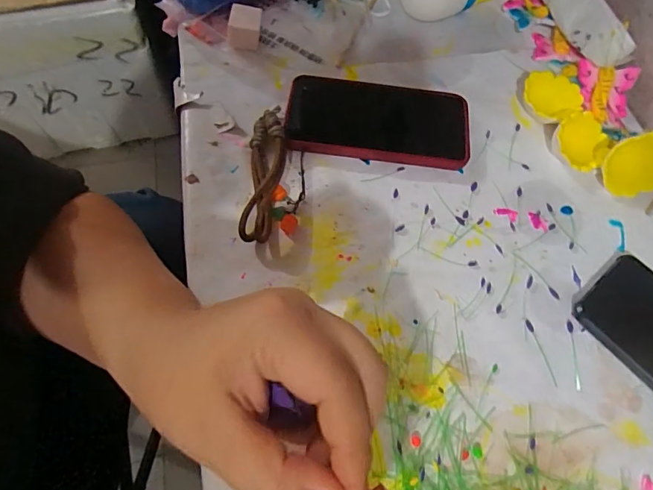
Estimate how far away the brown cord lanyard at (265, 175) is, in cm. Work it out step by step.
Opposite edges: (274, 108), (255, 243)
Actual size: about 11.3 cm
Size in the image = sqrt((274 - 255)^2 + (243 - 108)^2) = 136 px
Focal length: about 440 px
Distance from the camera = focal length * actual size / size in the image = 440 * 11.3 / 136 = 36.6 cm
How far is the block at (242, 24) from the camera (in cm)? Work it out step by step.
Opposite edges: (244, 5), (244, 51)
Actual size: about 4.6 cm
Size in the image = 51 - 5 = 46 px
Distance from the camera = focal length * actual size / size in the image = 440 * 4.6 / 46 = 44.0 cm
